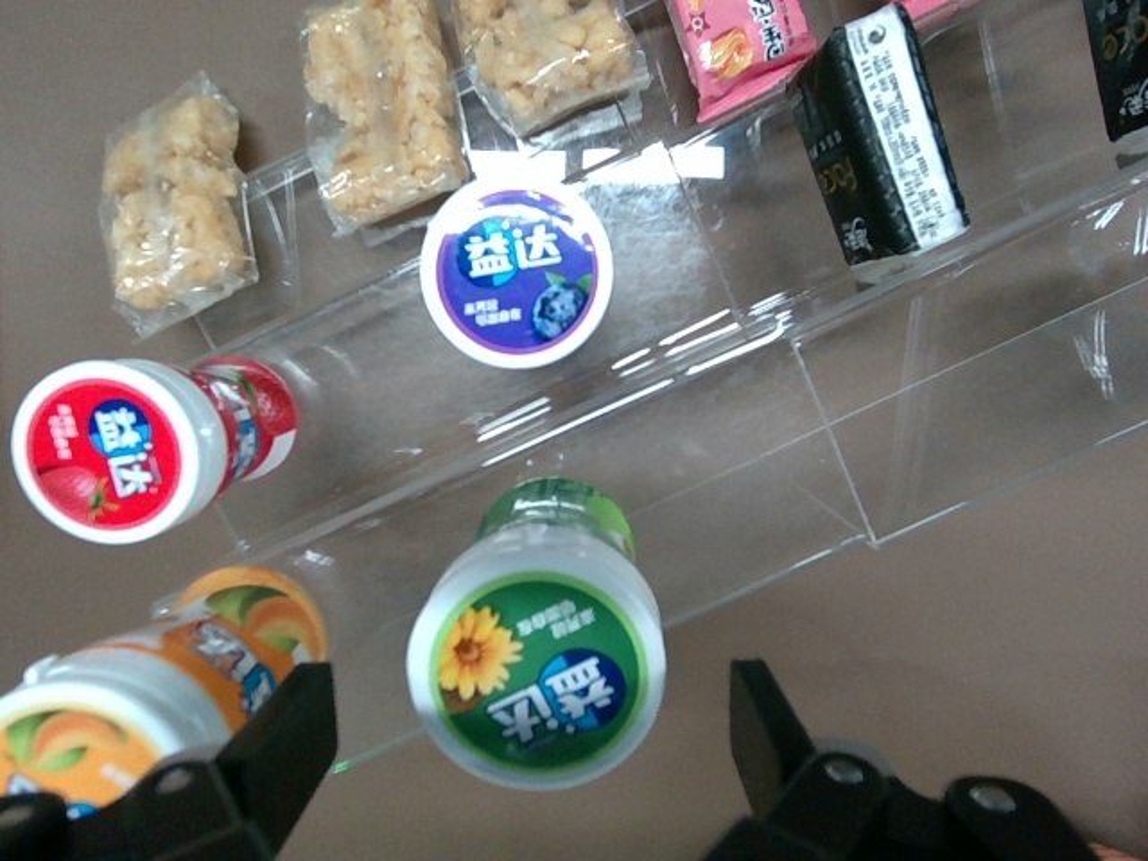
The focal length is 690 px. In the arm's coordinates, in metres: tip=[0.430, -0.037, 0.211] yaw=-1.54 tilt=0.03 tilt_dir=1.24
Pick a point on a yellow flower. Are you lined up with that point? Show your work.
Yellow flower: pixel (476, 653)
Where the gripper would land: (538, 668)
Offset right in the image ≈ -0.012 m
Offset up in the image ≈ 0.009 m
Image right, in the arm's axes = (cos(yaw), sin(yaw)) = (cos(-1.54), sin(-1.54)) = (0.031, -1.000)
Image up, in the arm's axes = (-sin(yaw), cos(yaw)) = (1.000, 0.031)
Move = offset right · image right + offset up · image up = -0.012 · (0.031, -1.000) + 0.009 · (1.000, 0.031) = (0.009, 0.012) m
Target = tip + move = (0.430, -0.037) + (0.009, 0.012) = (0.439, -0.025) m
Distance to move = √(0.009² + 0.012²) = 0.015 m
Lined up (within 0.02 m)? 0.015 < 0.02, so yes
